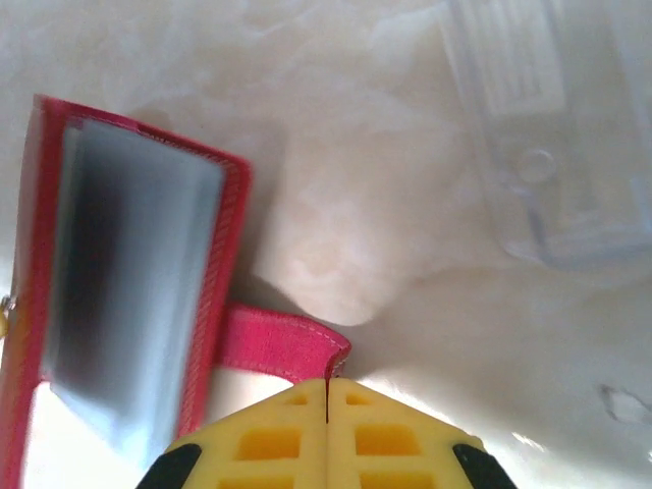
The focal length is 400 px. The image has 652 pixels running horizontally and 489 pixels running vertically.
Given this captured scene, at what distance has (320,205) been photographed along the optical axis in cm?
11.4

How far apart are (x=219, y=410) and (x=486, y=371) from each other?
0.287 feet

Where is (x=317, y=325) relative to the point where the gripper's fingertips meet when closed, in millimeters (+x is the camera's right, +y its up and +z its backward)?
(-3, 13, -23)

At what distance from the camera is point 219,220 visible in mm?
105

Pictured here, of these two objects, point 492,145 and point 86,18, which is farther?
point 86,18

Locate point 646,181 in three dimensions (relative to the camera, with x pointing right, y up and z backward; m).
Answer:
(0.068, 0.014, -0.084)

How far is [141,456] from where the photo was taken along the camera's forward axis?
4.88 inches

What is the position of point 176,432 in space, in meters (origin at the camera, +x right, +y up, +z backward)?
(-0.045, -0.056, -0.121)

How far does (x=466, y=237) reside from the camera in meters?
0.10

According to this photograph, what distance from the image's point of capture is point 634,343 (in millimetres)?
88

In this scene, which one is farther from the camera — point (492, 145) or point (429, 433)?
point (492, 145)

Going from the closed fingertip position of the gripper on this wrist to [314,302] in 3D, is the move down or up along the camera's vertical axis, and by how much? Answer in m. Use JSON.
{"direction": "up", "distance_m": 0.020}

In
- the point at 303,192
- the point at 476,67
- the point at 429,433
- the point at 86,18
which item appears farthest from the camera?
the point at 86,18

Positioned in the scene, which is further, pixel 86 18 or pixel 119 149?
pixel 86 18

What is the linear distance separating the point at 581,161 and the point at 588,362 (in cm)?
4.6

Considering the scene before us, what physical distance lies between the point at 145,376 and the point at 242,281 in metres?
0.04

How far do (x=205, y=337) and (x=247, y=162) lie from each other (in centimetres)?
5.3

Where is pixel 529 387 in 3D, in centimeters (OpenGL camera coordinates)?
(5.0, -3.4, -9.7)

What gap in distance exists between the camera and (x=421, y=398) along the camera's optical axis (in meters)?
0.11

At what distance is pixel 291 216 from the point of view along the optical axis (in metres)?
0.12

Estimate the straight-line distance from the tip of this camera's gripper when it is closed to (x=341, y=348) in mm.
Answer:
22

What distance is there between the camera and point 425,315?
10.5 centimetres

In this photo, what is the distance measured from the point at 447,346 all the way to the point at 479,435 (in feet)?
0.08

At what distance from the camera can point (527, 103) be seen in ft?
0.30

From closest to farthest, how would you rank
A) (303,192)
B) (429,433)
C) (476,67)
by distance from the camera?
1. (429,433)
2. (476,67)
3. (303,192)

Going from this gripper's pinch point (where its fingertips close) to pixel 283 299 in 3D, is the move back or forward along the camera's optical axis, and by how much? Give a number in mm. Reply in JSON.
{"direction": "forward", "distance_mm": 28}

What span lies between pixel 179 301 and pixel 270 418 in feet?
0.17
